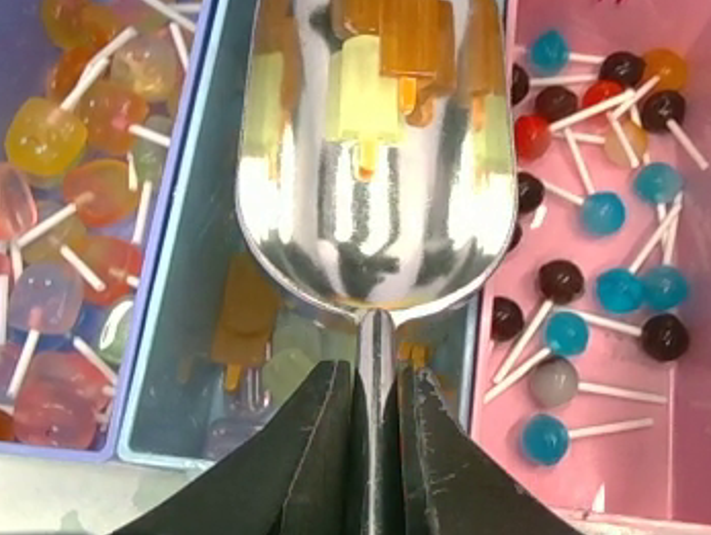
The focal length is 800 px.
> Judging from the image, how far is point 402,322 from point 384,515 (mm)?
~48 millimetres.
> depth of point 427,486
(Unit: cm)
~9.3 centimetres.
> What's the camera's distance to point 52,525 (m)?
~0.239 metres.
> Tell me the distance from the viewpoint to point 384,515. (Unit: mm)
~108 millimetres.
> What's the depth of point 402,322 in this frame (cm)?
~14.9 centimetres.
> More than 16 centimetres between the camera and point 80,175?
Yes.
